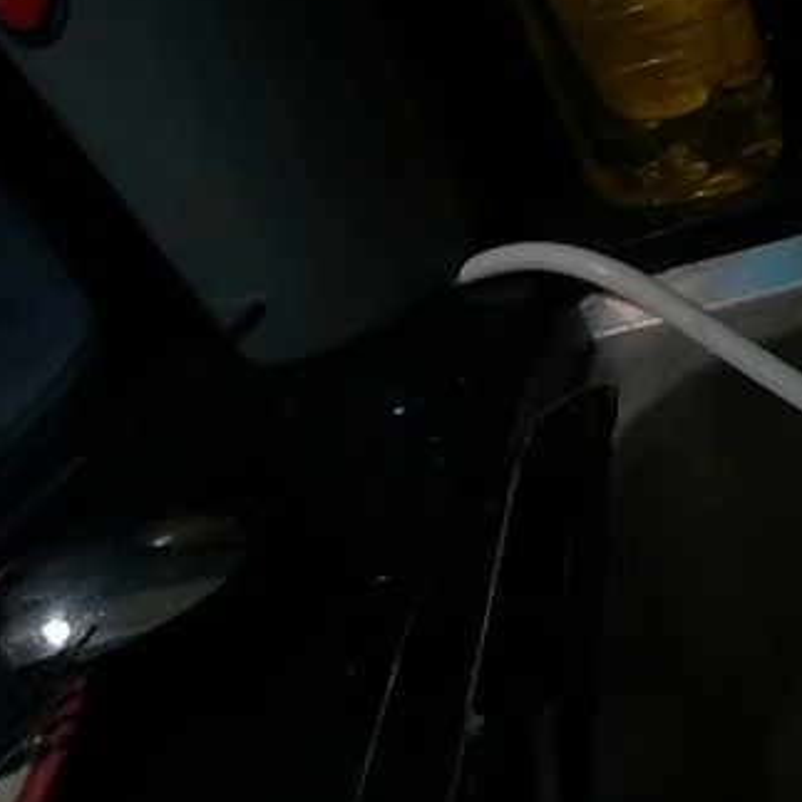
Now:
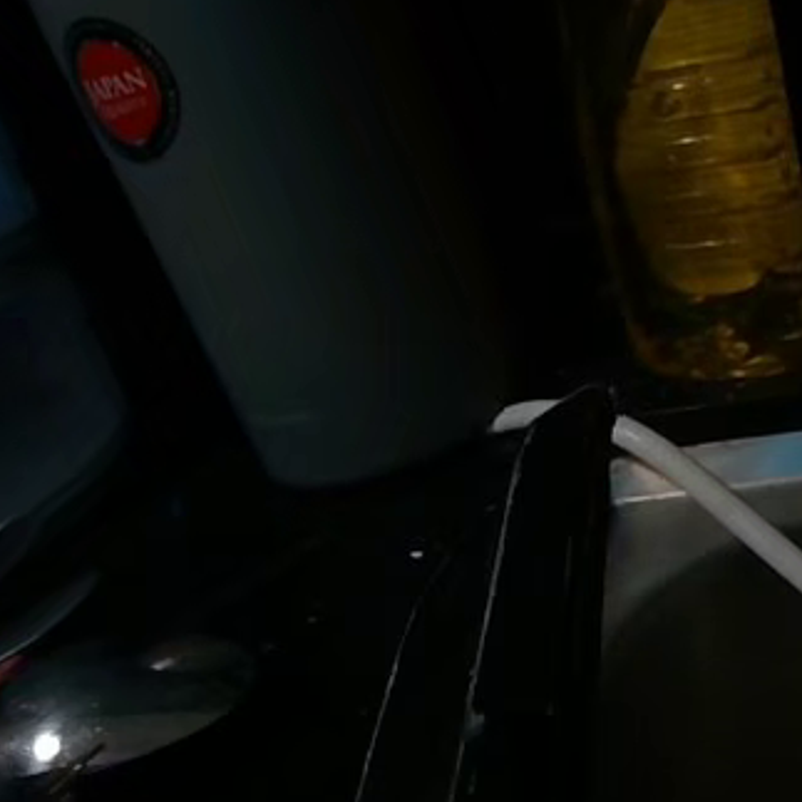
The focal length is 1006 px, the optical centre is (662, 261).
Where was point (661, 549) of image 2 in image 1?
[647, 376]
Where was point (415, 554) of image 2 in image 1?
[398, 411]
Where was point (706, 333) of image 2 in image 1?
[662, 157]
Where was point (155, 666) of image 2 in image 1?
[151, 544]
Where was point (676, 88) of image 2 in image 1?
out of view
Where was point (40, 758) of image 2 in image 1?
[52, 642]
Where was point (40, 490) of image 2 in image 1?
[15, 401]
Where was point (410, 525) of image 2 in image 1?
[390, 384]
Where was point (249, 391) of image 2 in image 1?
[204, 274]
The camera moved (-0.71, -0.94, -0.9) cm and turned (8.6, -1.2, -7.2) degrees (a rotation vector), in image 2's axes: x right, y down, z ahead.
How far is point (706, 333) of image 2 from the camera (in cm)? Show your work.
Match in image 1: (662, 157)
Lens distortion: small
Without the rotation = (662, 157) rotated by (-8.6, 1.2, 7.2) degrees = (687, 310)
Shift in y = 310 - 333 = -23 px
Pixels from centre = 310 - 261 = 49 px
Depth = (focal length * move down - pixels from centre * move ahead) / shift = (1006 * (-0.94) - 49 * (-0.9)) / (-23) = (-945.64 - (-44.1)) / (-23) = -901.54 / (-23) = 39.2 cm
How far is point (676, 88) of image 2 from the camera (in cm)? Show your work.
Match in image 1: out of view, so can't triangulate
Estimated depth ≈ 36.7 cm
